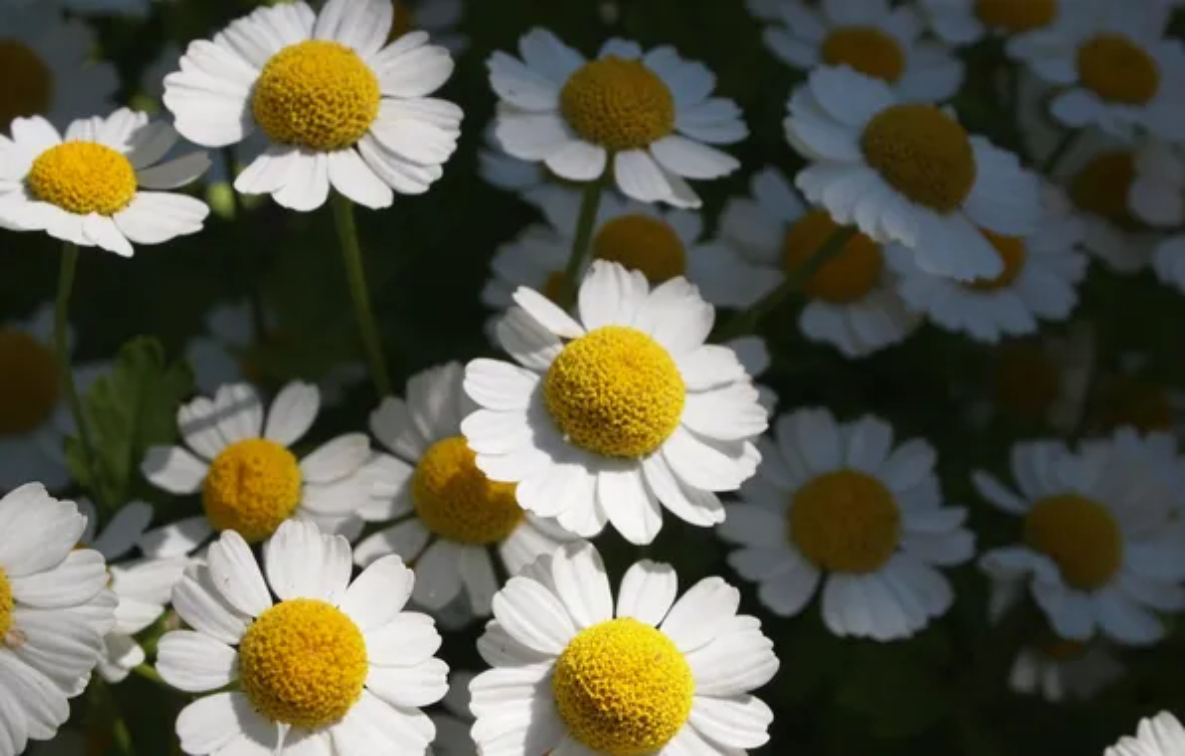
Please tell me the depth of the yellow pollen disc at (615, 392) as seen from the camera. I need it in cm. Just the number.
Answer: 16.6
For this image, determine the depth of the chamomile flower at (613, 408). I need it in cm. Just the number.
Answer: 16.6
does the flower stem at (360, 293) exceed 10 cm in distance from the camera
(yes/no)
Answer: yes
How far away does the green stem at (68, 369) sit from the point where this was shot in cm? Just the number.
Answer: 17.5
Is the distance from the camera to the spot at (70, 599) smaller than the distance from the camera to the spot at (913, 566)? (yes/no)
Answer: yes
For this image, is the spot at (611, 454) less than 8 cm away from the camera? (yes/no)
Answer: no
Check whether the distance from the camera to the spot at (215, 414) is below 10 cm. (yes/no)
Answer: no
